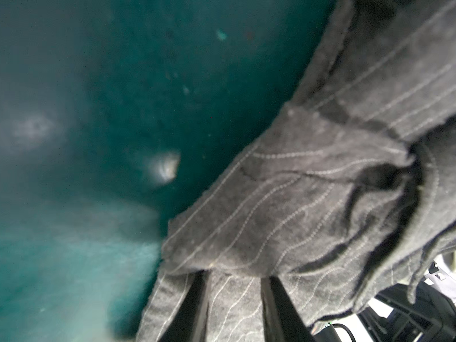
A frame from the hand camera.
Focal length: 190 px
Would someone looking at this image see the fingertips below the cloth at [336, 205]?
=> Yes.
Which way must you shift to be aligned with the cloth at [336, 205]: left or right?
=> Right.
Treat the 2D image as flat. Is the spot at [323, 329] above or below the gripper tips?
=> Below.
